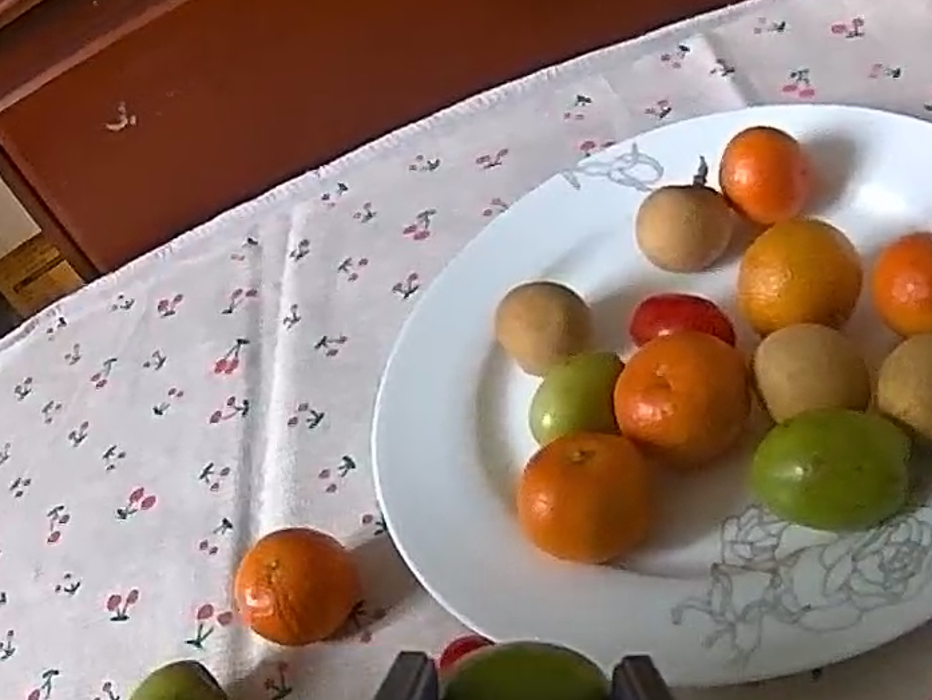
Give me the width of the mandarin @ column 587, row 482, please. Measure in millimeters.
32
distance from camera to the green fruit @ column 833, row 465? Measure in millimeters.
206
